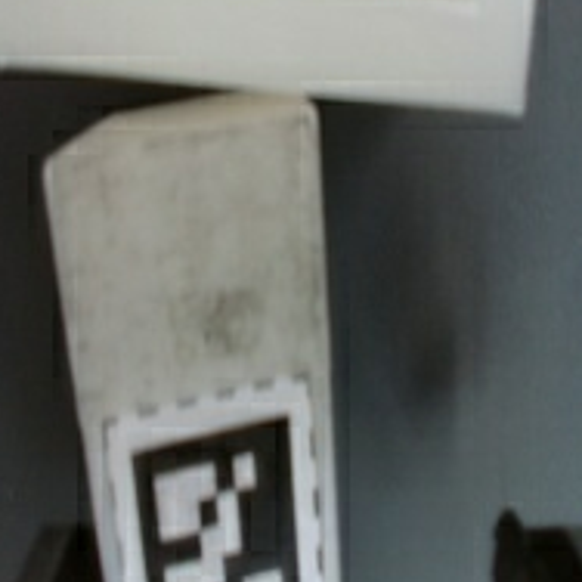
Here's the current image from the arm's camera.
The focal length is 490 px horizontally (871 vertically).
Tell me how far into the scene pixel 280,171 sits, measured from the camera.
0.055 m
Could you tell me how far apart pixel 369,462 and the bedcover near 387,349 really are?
No bedcover in view, so I can't say.
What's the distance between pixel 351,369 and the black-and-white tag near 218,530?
0.039 m
